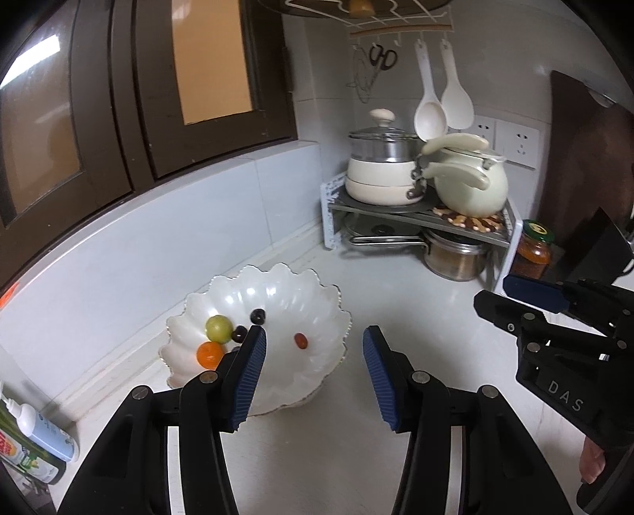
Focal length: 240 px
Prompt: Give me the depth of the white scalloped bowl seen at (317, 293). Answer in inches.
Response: 15.6 inches

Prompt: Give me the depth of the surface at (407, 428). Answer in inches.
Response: 2.4 inches

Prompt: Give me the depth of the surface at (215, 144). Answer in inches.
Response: 15.9 inches

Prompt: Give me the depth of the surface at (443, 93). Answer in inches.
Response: 13.4 inches

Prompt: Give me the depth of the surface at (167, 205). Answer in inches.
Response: 12.7 inches

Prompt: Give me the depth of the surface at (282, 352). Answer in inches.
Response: 14.1 inches

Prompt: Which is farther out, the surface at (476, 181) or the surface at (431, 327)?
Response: the surface at (431, 327)

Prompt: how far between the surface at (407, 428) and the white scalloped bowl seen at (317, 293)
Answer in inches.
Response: 13.3 inches

